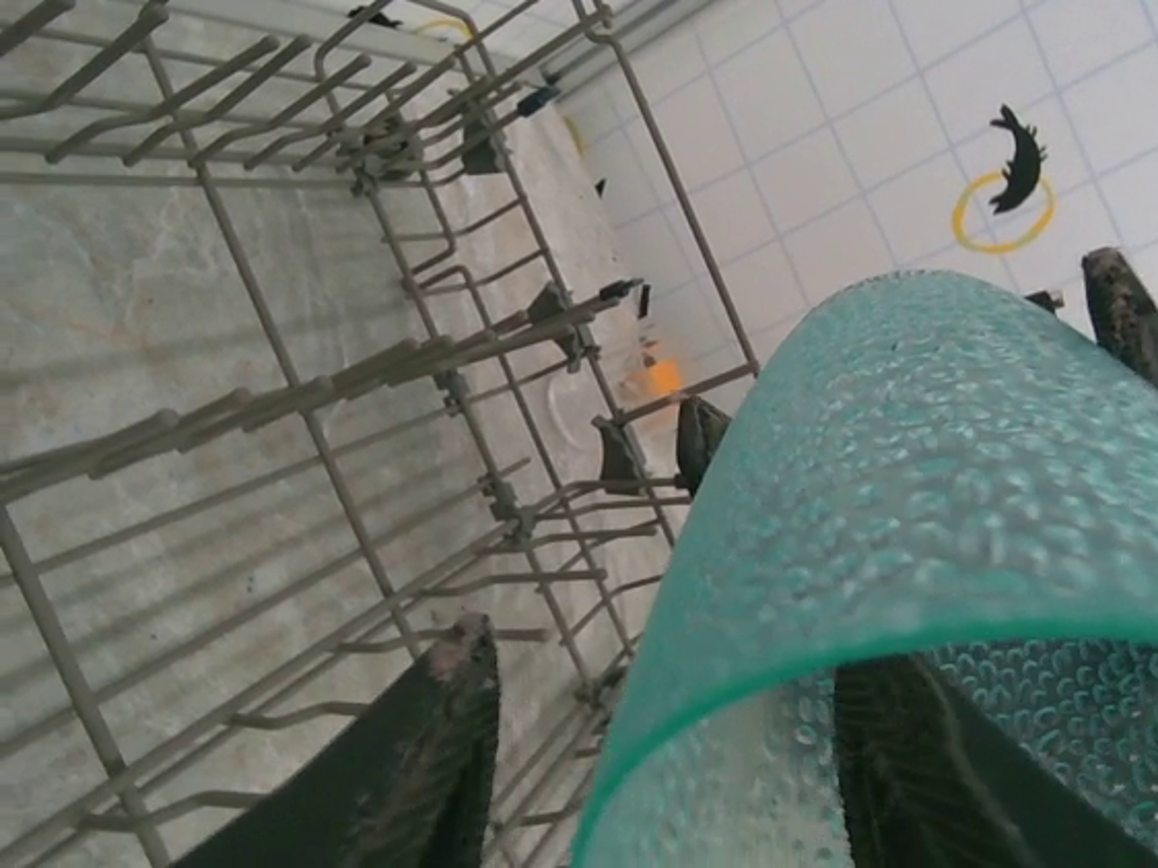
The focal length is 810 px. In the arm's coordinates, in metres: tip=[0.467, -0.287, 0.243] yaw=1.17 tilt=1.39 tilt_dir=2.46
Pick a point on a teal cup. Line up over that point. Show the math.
Teal cup: at (969, 477)
Going straight down, the gripper lands: left of the picture
Gap right in the picture ≈ 0.003 m
Gap up in the picture ≈ 0.012 m
Picture right, in the arm's axes = (cos(yaw), sin(yaw)) = (cos(1.17), sin(1.17)) = (0.390, 0.921)
Picture up, in the arm's axes = (-sin(yaw), cos(yaw)) = (-0.921, 0.390)
Move = gap right * picture right + gap up * picture up = 0.003 * (0.390, 0.921) + 0.012 * (-0.921, 0.390) = (-0.010, 0.007) m
New position = tip + move = (0.467, -0.287) + (-0.010, 0.007) = (0.457, -0.280) m
Distance to move = sqrt((-0.010)^2 + 0.007^2) = 0.012 m
Lined up already (within 0.02 m)? 0.012 < 0.02, so yes
